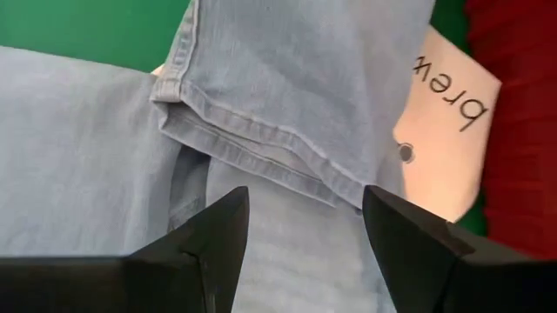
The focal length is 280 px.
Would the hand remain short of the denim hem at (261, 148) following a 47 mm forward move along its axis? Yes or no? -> yes
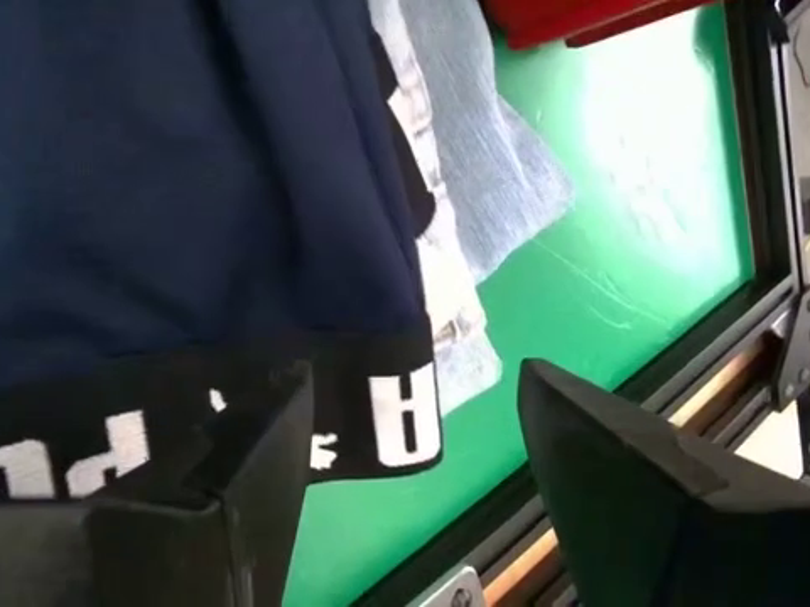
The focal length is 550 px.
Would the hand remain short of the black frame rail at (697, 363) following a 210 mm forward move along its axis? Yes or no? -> no
